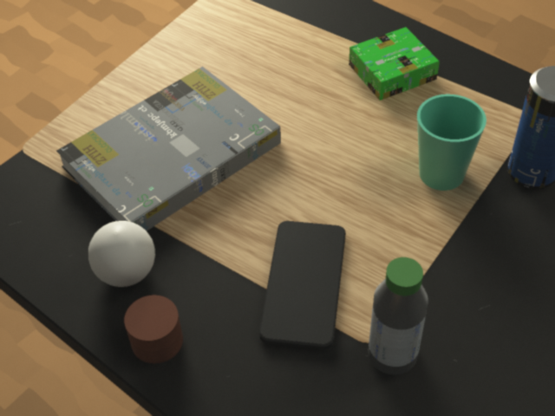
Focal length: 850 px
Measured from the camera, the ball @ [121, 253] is 807 millimeters away.
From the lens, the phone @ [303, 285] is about 836 millimeters away.
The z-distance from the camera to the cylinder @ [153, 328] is 772 millimeters.
